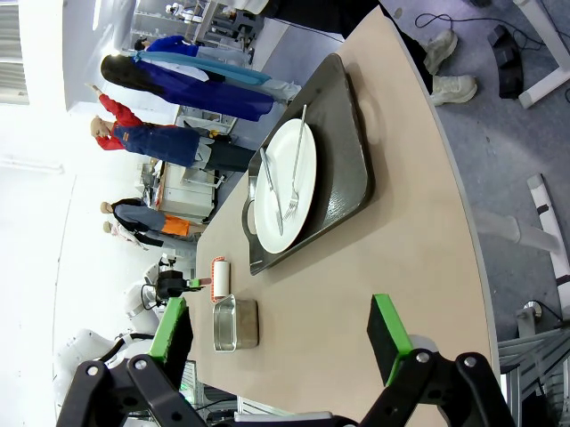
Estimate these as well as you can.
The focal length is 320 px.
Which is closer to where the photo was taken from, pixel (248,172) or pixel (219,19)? Pixel (248,172).
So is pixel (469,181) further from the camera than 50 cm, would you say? Yes.
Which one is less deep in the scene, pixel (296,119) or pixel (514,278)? Pixel (296,119).
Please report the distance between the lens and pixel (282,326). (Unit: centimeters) 57.9 cm.
